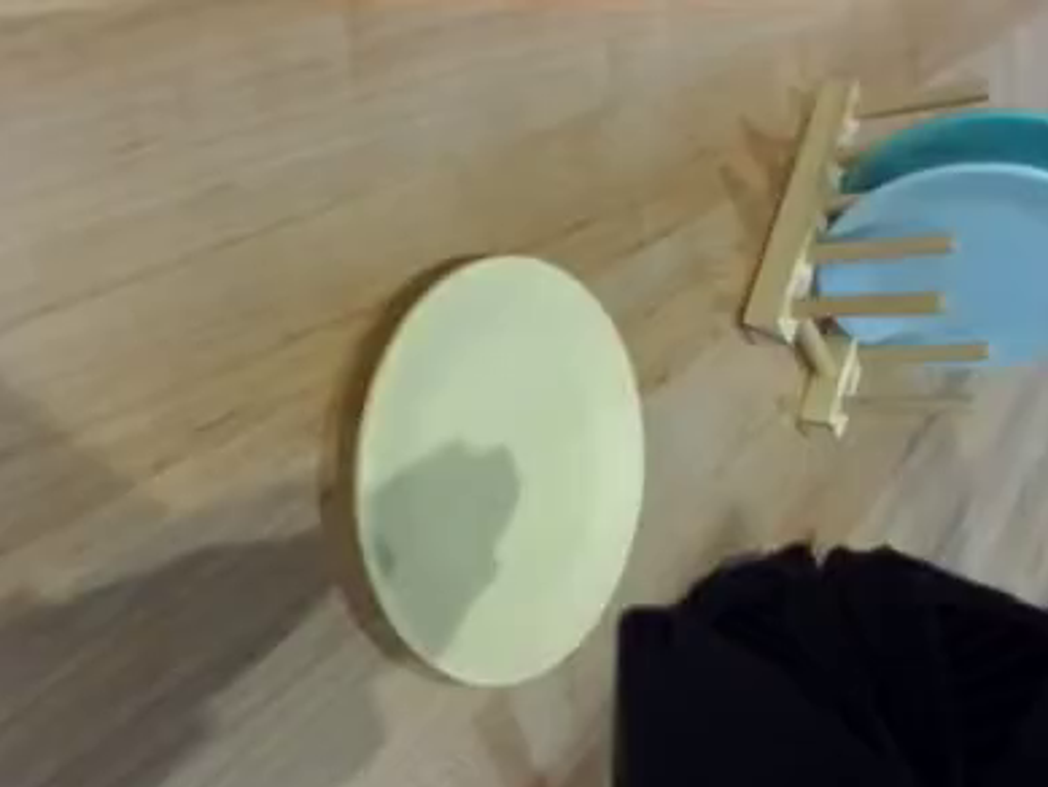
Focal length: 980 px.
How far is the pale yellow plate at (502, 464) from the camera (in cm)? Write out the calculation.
True size ≈ 11.2 cm
Opposite edges: (498, 257), (498, 685)
Apparent size = 685 − 257 = 428 px
Distance from the camera = focal length × true size ÷ apparent size = 980 × 11.2 ÷ 428 = 25.6 cm
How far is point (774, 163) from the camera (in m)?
0.387
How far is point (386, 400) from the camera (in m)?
0.223
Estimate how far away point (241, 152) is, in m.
0.198
